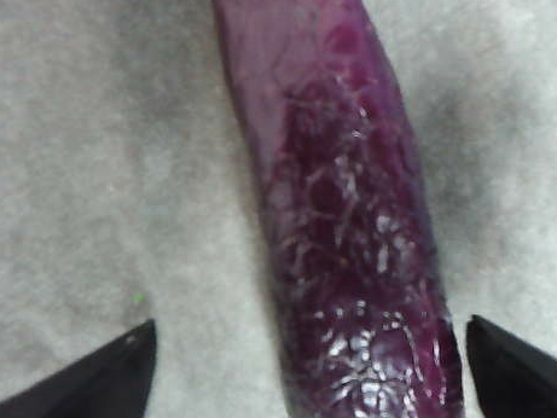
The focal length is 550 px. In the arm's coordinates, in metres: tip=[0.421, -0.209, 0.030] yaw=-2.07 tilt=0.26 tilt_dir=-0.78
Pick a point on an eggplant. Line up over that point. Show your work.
Eggplant: pixel (346, 262)
Where the gripper would land: (312, 336)
Gap right in the image ≈ 0.006 m
Gap up in the image ≈ 0.023 m
Image right, in the arm's axes = (cos(yaw), sin(yaw)) = (cos(-2.07), sin(-2.07)) = (-0.479, -0.878)
Image up, in the arm's axes = (-sin(yaw), cos(yaw)) = (0.878, -0.479)
Move = gap right × image right + gap up × image up = 0.006 × (-0.479, -0.878) + 0.023 × (0.878, -0.479) = (0.017, -0.016) m
New position = tip + move = (0.421, -0.209) + (0.017, -0.016) = (0.438, -0.225) m
Length of the move = √(0.017² + (-0.016)²) = 0.023 m
Lined up already (within 0.02 m)? 0.023 ≥ 0.02, so no
